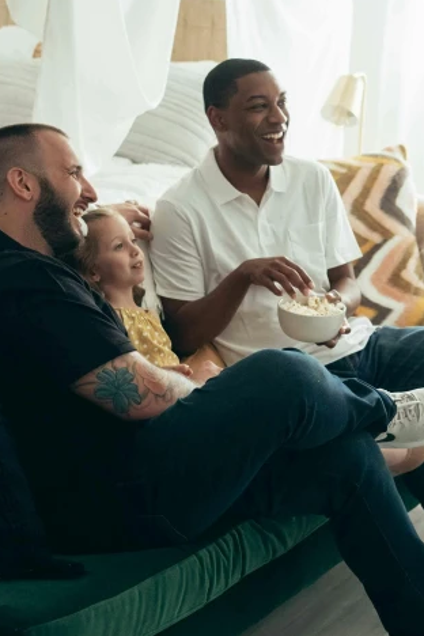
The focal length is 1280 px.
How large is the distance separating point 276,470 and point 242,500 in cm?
8

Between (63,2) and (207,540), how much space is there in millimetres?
1467

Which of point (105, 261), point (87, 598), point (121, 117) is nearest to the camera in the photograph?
point (87, 598)

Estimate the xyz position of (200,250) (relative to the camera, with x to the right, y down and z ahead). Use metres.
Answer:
(-0.03, -0.15, 2.83)

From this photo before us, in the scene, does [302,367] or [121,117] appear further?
[121,117]

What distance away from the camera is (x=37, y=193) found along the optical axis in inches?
87.8

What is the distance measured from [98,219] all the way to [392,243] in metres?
1.12

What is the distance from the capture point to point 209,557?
2126 millimetres

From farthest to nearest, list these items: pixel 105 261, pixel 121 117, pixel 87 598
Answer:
pixel 121 117 → pixel 105 261 → pixel 87 598

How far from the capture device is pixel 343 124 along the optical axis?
4.41 metres

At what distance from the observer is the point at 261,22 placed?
13.9 ft

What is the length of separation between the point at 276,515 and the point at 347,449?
191 millimetres

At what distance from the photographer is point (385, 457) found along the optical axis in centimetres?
237

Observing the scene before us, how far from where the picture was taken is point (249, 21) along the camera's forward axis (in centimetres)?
420

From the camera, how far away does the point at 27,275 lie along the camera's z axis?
205 cm

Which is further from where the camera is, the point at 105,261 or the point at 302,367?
the point at 105,261

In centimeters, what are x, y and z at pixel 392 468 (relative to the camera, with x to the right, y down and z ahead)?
(34, 28, 239)

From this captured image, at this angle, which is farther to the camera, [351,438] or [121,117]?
[121,117]

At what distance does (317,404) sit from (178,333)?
0.72 metres

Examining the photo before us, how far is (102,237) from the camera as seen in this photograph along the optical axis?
8.23 feet

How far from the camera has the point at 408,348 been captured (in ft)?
9.63

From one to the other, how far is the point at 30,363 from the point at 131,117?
4.58 ft

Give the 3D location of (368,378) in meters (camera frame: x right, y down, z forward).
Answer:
(0.36, 0.14, 2.91)
